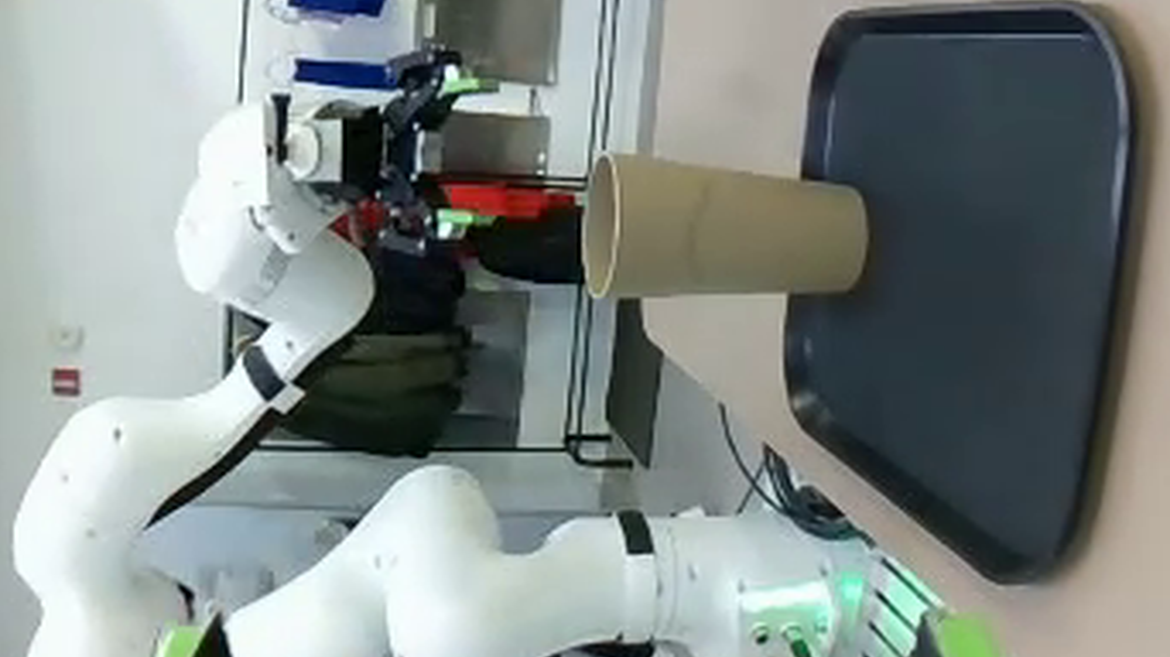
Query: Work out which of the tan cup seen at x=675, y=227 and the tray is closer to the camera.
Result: The tray.
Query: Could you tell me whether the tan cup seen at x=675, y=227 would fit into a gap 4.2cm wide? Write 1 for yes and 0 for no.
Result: 0
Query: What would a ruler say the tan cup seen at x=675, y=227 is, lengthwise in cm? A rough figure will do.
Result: 17cm.
